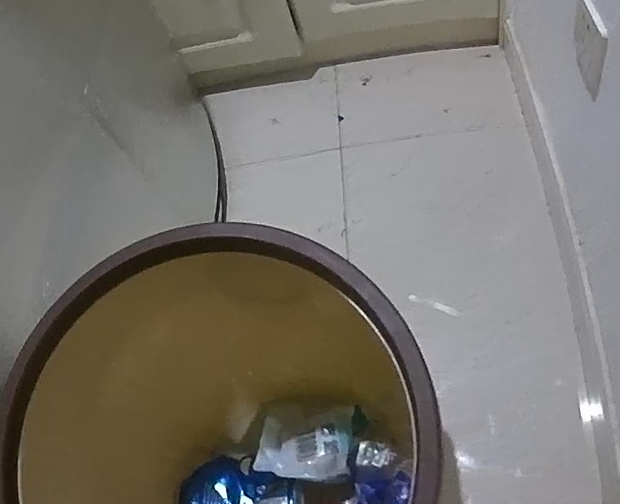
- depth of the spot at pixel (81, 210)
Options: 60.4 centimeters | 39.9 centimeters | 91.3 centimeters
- 60.4 centimeters
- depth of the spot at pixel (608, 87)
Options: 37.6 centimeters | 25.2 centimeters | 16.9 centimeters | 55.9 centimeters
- 55.9 centimeters
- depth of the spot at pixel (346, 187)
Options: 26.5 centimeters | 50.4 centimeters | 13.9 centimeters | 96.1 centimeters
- 96.1 centimeters
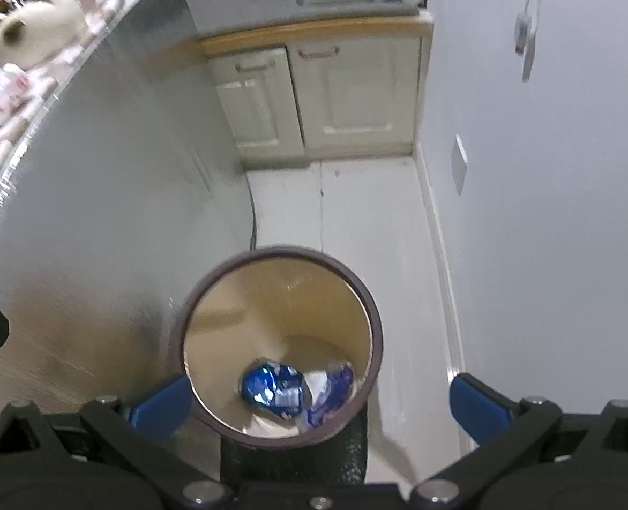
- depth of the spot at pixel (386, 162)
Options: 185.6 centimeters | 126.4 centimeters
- 126.4 centimeters
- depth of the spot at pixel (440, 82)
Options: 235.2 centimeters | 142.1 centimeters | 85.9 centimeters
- 85.9 centimeters
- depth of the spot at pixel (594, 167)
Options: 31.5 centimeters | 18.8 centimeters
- 31.5 centimeters
